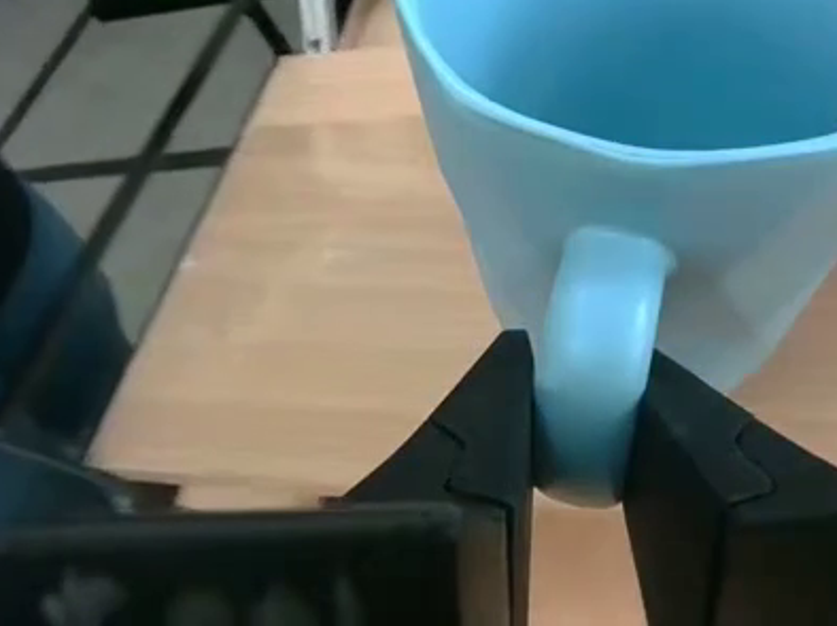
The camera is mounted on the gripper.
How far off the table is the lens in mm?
185 mm
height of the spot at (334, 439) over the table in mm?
0 mm
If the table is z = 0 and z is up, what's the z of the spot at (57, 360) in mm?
15 mm
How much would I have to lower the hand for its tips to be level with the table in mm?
86 mm
